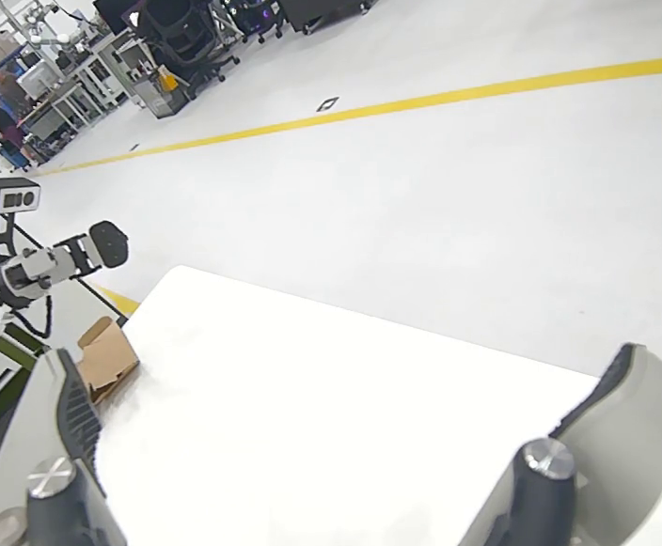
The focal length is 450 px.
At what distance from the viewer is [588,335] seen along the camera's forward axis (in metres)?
1.024

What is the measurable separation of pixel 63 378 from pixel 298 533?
13.81 inches

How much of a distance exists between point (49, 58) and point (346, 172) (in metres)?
3.892

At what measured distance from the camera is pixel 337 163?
2.126 meters

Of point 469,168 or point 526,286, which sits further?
point 469,168

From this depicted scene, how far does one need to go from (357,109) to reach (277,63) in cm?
148.7

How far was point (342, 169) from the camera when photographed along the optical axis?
6.747 ft

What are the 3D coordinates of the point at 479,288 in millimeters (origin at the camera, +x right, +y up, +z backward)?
(410, -41, -1268)

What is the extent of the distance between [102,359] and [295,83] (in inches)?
110.68

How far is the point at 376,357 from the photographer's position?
46.9cm

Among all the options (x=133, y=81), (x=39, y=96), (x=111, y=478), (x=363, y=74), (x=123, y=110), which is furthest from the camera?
(x=123, y=110)

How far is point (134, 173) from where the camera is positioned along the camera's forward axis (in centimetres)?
342.4

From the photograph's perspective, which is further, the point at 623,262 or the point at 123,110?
the point at 123,110

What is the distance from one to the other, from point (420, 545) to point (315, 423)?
0.164m

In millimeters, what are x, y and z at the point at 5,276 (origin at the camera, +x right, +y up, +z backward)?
(-382, -2, -502)

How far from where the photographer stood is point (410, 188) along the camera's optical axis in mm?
1737

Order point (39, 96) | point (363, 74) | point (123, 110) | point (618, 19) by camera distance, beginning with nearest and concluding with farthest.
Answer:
point (618, 19)
point (363, 74)
point (39, 96)
point (123, 110)

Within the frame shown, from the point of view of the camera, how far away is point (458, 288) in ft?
4.272

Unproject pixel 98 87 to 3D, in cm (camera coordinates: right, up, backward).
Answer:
(-234.6, 186.8, -452.2)

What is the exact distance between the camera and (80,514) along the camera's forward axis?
70 millimetres

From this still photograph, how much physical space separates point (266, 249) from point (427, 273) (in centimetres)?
76.5

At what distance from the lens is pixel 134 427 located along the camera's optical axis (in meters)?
0.585

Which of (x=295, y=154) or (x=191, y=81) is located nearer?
(x=295, y=154)
